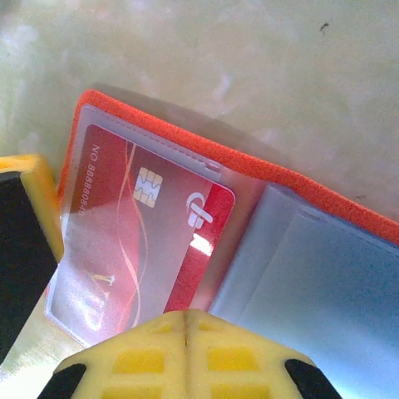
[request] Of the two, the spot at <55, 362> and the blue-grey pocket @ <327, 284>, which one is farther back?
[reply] spot at <55, 362>
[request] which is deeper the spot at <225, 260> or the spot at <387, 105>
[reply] spot at <225, 260>
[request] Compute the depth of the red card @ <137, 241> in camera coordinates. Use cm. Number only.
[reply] 11.4
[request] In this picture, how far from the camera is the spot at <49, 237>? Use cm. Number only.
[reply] 10.1
